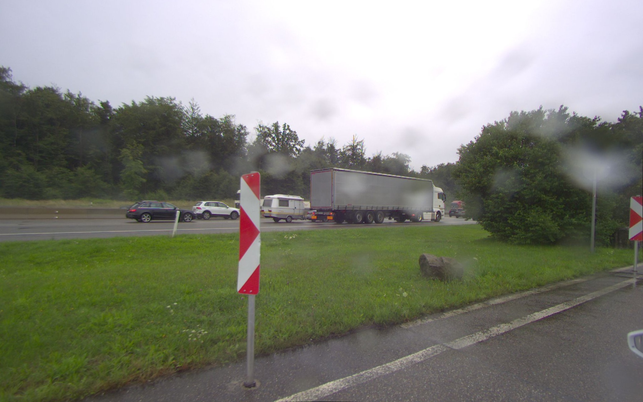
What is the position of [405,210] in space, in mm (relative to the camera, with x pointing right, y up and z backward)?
(7538, -667, -30561)

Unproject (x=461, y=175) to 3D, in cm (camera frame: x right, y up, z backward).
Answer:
(571, 111, -1364)

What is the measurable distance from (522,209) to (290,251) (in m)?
9.38

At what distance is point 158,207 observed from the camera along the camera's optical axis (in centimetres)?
2319

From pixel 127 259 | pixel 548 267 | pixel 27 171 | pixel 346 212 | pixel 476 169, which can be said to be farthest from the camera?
pixel 27 171

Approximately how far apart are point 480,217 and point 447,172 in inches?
95.6

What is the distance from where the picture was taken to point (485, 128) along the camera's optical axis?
15.1 meters

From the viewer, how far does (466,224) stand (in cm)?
2505

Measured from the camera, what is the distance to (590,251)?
967 cm

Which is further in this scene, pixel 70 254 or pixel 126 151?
pixel 126 151

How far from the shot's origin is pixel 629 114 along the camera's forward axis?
31449 mm

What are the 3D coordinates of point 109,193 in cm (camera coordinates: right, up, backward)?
(-4526, 197, -6946)

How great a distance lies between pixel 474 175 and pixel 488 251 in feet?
14.5

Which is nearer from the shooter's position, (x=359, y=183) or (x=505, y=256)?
(x=505, y=256)

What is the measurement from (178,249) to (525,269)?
9.23 meters

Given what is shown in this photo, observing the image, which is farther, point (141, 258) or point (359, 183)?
point (359, 183)

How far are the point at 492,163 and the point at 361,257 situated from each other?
25.6 feet

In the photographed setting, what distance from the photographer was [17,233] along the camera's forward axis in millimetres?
10835

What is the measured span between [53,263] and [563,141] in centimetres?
1517

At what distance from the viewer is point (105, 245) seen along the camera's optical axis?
970 cm

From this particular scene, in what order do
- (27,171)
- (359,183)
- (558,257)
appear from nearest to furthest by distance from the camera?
1. (558,257)
2. (359,183)
3. (27,171)

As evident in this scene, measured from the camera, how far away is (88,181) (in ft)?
206

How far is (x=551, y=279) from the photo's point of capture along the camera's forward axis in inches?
262
